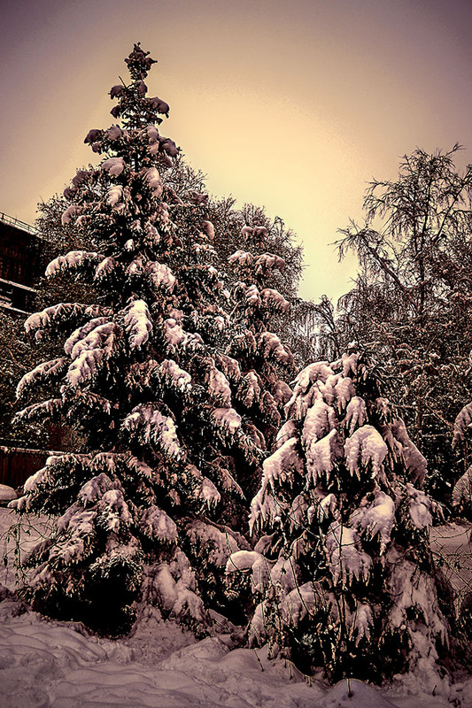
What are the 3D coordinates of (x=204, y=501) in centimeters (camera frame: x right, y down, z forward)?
(-53, 245, 783)

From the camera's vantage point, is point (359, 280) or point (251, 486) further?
point (359, 280)

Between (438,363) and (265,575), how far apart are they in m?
9.15

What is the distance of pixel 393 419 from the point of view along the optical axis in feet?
16.7

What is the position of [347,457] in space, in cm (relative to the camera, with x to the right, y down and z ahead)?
(114, 105, 481)

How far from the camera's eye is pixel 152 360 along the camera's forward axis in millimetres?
8188

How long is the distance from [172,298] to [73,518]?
169 inches

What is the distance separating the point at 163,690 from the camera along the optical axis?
4.12 meters

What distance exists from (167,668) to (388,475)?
3.06 m

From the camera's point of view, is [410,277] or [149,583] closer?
[149,583]

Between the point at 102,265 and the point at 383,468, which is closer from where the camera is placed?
the point at 383,468

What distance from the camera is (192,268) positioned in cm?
981

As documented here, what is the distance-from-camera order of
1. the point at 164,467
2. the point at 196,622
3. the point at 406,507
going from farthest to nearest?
the point at 164,467 → the point at 196,622 → the point at 406,507

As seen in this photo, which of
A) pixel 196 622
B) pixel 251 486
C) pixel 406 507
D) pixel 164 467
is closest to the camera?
pixel 406 507

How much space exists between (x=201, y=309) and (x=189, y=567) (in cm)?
512

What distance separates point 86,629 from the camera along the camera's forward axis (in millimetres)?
6262

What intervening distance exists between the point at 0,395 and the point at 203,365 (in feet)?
35.4

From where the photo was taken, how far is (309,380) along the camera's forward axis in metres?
5.47

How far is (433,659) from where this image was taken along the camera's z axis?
417cm

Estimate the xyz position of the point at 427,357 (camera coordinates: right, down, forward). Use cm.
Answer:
(424, 7, 1047)

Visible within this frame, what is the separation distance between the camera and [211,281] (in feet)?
33.0

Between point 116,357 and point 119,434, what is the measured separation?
1.32 metres

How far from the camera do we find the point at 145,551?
7516 mm
